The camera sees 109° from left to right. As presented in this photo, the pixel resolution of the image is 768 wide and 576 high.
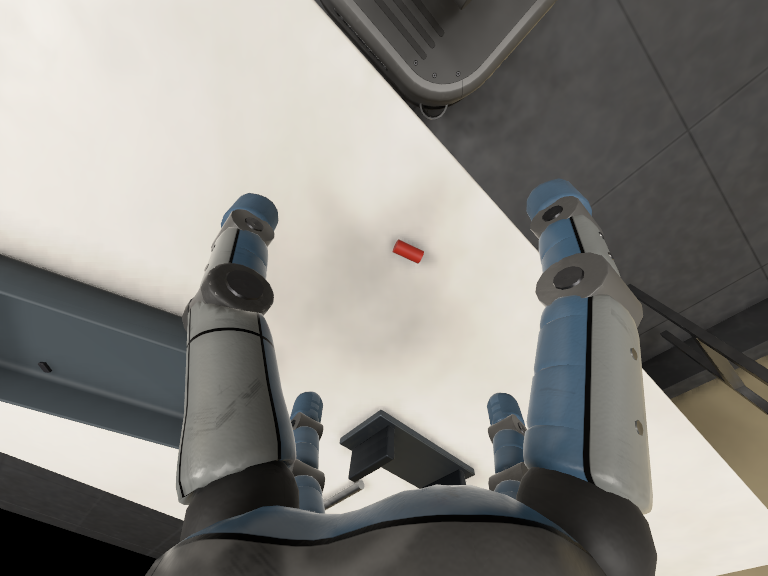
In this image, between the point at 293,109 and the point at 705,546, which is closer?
the point at 293,109

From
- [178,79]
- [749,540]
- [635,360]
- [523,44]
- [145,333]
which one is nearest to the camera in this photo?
[635,360]

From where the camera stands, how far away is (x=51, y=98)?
0.539ft

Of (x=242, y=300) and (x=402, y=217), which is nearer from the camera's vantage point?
(x=242, y=300)

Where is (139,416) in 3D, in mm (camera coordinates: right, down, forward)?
(-249, 131, 280)

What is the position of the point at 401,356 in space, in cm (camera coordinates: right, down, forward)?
(1.6, 6.2, 24.9)

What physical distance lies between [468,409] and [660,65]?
1.013 meters

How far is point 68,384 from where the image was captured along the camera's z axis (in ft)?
0.907

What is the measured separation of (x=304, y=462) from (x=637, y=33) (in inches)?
43.37

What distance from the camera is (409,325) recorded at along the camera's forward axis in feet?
0.763

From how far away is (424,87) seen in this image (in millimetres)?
543

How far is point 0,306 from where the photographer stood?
236 millimetres

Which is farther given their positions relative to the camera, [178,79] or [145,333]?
[145,333]

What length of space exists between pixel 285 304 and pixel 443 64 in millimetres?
565

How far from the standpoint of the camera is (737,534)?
0.376m

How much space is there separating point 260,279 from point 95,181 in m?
0.215

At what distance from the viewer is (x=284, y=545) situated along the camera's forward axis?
0.103 ft

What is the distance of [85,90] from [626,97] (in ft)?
3.518

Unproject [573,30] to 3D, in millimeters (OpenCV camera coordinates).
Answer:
(464, -630, 672)

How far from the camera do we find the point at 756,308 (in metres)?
0.993

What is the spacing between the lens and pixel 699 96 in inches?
28.47

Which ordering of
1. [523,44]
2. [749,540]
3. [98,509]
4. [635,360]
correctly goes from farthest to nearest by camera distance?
1. [98,509]
2. [523,44]
3. [749,540]
4. [635,360]

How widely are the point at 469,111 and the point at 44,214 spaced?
85.8 centimetres
